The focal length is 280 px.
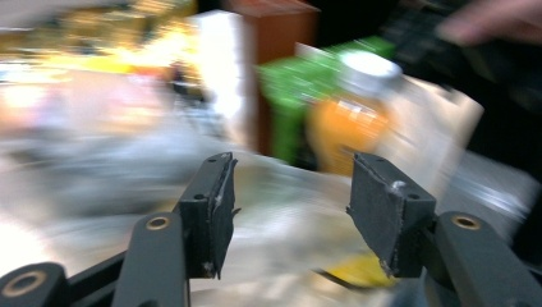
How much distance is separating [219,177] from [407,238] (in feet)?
0.186

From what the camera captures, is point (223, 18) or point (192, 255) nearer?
point (192, 255)

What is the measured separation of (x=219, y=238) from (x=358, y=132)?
0.486ft

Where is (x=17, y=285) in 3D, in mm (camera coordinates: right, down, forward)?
(-47, 25, 52)

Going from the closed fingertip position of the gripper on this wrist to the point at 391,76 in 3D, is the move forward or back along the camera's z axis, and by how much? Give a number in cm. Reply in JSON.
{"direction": "forward", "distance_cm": 7.2}

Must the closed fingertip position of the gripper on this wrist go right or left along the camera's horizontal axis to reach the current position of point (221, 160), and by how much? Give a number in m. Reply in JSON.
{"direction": "left", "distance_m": 0.027}

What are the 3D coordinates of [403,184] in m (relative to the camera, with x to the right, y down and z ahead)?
(0.038, 0.009, 0.079)

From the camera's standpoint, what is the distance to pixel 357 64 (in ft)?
0.609

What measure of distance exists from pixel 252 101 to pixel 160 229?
0.206 metres

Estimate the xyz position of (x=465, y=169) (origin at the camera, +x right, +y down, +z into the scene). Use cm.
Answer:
(77.8, 6.2, 109.8)

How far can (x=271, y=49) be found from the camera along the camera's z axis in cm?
22.0

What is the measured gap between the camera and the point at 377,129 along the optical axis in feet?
0.651

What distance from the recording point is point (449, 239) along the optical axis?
0.060 meters

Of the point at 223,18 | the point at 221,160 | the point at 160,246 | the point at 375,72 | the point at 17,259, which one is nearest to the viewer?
the point at 160,246

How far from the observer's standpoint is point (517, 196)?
101.0cm

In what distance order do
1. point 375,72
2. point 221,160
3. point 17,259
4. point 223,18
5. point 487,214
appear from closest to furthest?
point 221,160
point 375,72
point 17,259
point 223,18
point 487,214

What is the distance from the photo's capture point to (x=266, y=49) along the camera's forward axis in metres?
0.220

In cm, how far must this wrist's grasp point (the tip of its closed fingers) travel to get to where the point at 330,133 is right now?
10.9

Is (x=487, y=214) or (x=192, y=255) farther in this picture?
(x=487, y=214)

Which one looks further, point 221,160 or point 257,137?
point 257,137

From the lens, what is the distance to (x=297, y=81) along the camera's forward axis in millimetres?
219

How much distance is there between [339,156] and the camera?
0.725 feet

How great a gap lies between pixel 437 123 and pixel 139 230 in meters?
0.461

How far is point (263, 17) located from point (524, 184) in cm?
131.0

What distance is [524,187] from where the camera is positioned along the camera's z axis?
1.041 metres

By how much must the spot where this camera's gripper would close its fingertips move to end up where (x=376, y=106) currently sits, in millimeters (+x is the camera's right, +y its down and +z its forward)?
(66, -41, 84)
